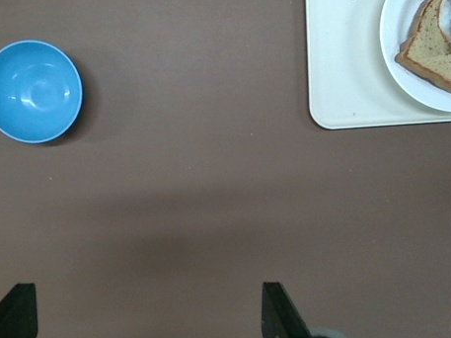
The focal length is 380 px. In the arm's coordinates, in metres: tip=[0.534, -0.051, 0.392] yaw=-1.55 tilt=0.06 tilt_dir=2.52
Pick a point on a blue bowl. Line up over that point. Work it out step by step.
Blue bowl: at (32, 84)
Where the gripper would land: (177, 152)
Error right in the image ≈ -0.202 m
Error up in the image ≈ 0.102 m
Image right, in the arm's axes = (cos(yaw), sin(yaw)) = (cos(-1.55), sin(-1.55)) = (0.021, -1.000)
Image up, in the arm's axes = (-sin(yaw), cos(yaw)) = (1.000, 0.021)
Move = error right × image right + error up × image up = -0.202 × (0.021, -1.000) + 0.102 × (1.000, 0.021) = (0.098, 0.204) m
Target = tip + move = (0.534, -0.051) + (0.098, 0.204) = (0.632, 0.153) m
Length of the move = √(0.098² + 0.204²) = 0.226 m
Lined up before moving (within 0.02 m)? 0.226 ≥ 0.02, so no
